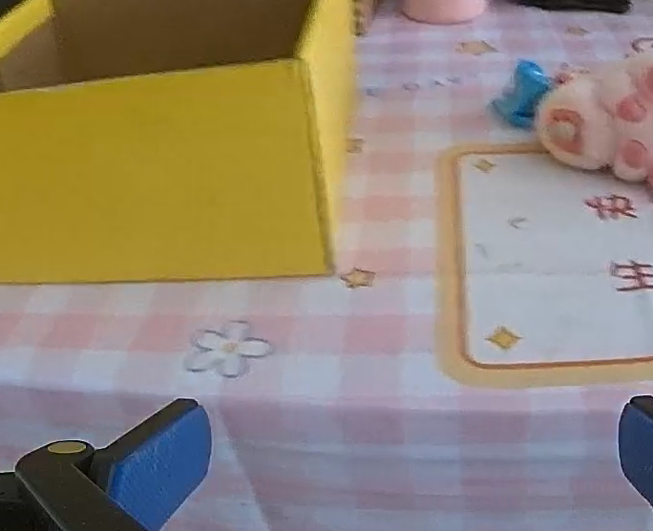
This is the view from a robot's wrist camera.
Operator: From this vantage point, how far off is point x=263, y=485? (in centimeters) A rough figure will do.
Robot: 33 centimeters
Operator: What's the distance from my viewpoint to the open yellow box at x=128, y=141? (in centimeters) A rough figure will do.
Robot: 31 centimeters
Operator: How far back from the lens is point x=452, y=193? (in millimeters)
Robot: 404 millimeters
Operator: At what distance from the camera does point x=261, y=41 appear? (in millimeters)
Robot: 482 millimeters
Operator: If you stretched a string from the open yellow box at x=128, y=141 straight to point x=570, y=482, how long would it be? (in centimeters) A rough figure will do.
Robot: 25 centimeters
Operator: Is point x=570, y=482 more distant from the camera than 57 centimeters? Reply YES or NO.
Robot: NO
